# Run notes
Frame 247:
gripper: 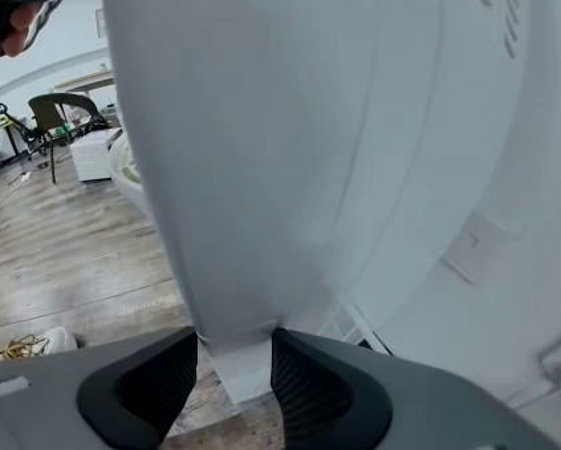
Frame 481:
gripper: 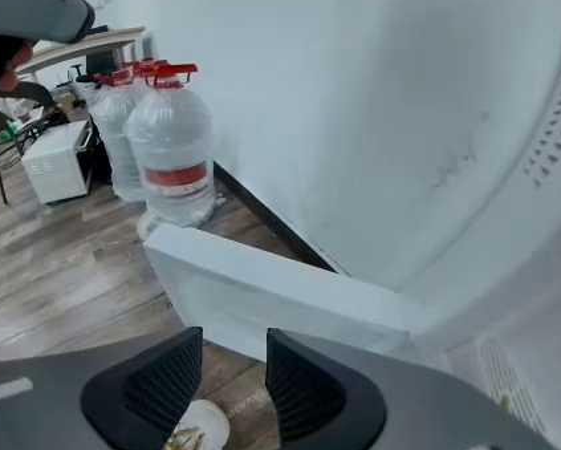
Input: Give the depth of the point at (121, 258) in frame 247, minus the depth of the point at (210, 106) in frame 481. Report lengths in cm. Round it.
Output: -20
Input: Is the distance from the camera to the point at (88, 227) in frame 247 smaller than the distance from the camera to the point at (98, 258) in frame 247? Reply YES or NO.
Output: NO
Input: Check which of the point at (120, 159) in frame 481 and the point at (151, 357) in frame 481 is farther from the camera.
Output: point at (120, 159) in frame 481
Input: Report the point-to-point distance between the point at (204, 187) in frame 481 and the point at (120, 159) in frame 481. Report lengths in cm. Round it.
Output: 35
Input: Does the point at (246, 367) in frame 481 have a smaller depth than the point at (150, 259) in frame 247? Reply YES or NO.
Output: YES
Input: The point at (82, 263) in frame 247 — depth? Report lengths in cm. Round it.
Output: 47
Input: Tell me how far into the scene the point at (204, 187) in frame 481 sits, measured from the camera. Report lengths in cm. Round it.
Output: 63
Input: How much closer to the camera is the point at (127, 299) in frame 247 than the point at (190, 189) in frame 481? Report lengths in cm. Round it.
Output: 15
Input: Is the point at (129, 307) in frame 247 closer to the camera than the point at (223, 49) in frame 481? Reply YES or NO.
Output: YES
